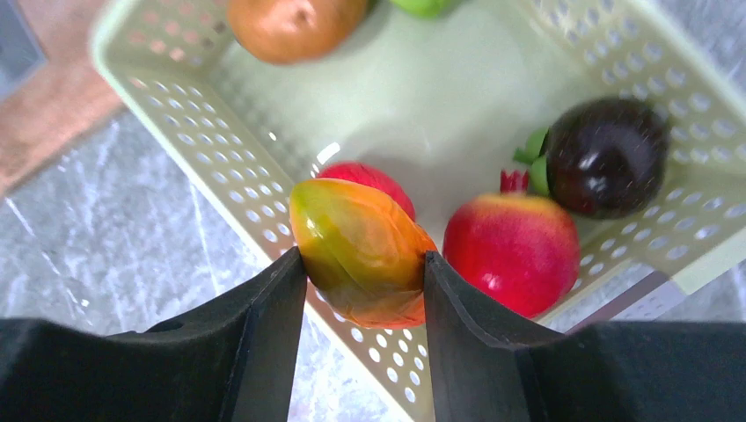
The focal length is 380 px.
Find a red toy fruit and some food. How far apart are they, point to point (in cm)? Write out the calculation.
Red toy fruit: pixel (363, 170), depth ≈ 22.5 cm
Food: pixel (288, 31), depth ≈ 21.6 cm
Gap in the image plane ≈ 8.9 cm
Depth gap = 22.5 - 21.6 = 0.9 cm
Straight-line distance = sqrt(gap in the image plane^2 + depth gap^2) = sqrt(8.9^2 + 0.9^2) = 8.9 cm
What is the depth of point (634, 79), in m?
0.192
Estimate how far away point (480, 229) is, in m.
0.198
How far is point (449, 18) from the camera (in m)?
0.241
